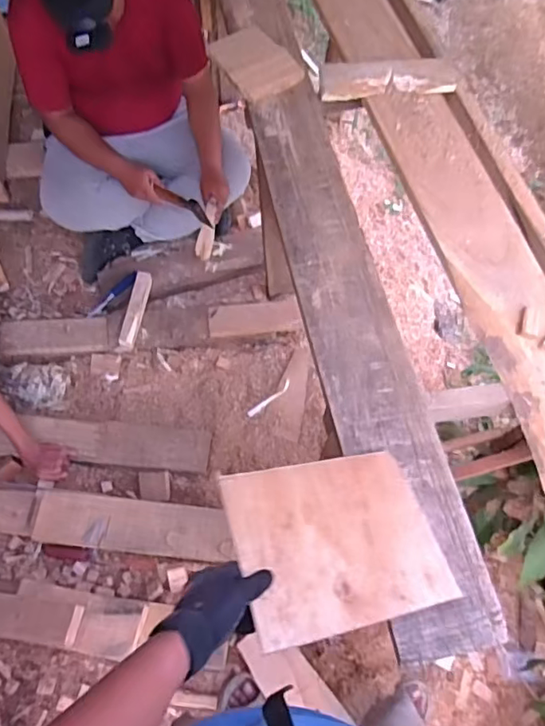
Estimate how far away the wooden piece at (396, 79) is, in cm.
121.2
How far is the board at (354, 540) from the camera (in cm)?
73.1
